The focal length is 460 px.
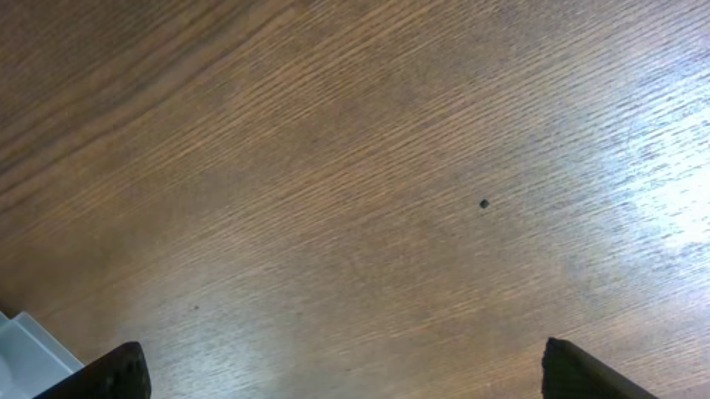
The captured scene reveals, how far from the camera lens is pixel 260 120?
0.22 meters

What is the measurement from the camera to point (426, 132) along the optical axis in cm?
21.9

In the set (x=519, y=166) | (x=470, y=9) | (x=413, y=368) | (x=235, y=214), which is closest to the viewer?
(x=470, y=9)

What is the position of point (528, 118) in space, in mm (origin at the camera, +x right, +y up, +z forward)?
(79, 37, 213)

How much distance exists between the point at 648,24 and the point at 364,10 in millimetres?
118

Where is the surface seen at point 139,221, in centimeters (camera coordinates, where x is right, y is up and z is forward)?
(-12.1, -1.2, 25.2)

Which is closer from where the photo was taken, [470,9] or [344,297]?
[470,9]

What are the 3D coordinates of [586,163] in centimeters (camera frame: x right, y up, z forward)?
(10.9, 1.7, 22.0)

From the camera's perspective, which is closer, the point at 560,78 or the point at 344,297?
the point at 560,78

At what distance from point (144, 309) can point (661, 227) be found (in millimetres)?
291

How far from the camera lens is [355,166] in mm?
228

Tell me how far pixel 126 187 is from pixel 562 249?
23.3cm

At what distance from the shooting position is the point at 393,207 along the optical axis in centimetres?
23.7

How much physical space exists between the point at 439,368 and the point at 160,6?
9.78 inches

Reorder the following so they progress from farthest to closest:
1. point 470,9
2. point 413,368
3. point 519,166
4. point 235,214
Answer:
point 413,368 → point 235,214 → point 519,166 → point 470,9

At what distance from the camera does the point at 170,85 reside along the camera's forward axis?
0.22m

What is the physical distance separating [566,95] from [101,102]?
0.727ft

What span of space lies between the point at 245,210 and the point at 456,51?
0.431 feet

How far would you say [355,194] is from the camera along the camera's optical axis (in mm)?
235

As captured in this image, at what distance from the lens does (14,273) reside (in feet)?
0.90

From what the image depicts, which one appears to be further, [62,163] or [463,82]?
[62,163]

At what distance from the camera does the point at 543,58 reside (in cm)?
20.1

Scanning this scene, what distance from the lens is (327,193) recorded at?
23.6 centimetres
